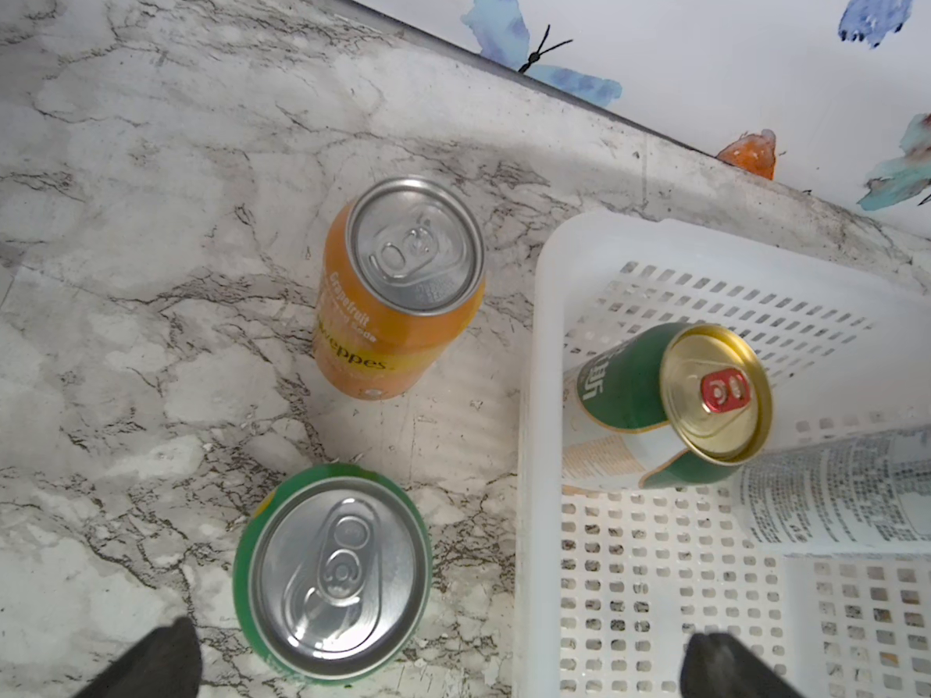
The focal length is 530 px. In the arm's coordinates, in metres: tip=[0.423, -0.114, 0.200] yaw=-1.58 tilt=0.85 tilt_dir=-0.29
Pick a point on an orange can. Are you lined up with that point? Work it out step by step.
Orange can: pixel (396, 285)
Spot straight below the gripper: (369, 613)
Gap right in the picture: about 0.005 m
Gap up in the picture: about 0.101 m
Picture right, in the arm's axes = (cos(yaw), sin(yaw)) = (cos(-1.58), sin(-1.58)) = (-0.009, -1.000)
Picture up, in the arm's axes = (-sin(yaw), cos(yaw)) = (1.000, -0.009)
Move = gap right * picture right + gap up * picture up = 0.005 * (-0.009, -1.000) + 0.101 * (1.000, -0.009) = (0.101, -0.006) m
New position = tip + move = (0.423, -0.114) + (0.101, -0.006) = (0.524, -0.120) m
Distance to move = sqrt(0.101^2 + (-0.006)^2) = 0.101 m
Lined up (within 0.02 m)? 0.101 >= 0.02, so no
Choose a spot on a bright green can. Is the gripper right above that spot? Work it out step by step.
Bright green can: pixel (332, 571)
Spot straight below the gripper: (369, 613)
Gap right in the picture: about -0.011 m
Gap up in the picture: about 0.011 m
Picture right, in the arm's axes = (cos(yaw), sin(yaw)) = (cos(-1.58), sin(-1.58)) = (-0.009, -1.000)
Picture up, in the arm's axes = (-sin(yaw), cos(yaw)) = (1.000, -0.009)
Move = gap right * picture right + gap up * picture up = -0.011 * (-0.009, -1.000) + 0.011 * (1.000, -0.009) = (0.011, 0.011) m
New position = tip + move = (0.423, -0.114) + (0.011, 0.011) = (0.434, -0.103) m
Distance to move = sqrt(0.011^2 + 0.011^2) = 0.016 m
Lined up (within 0.02 m)? 0.016 < 0.02, so yes
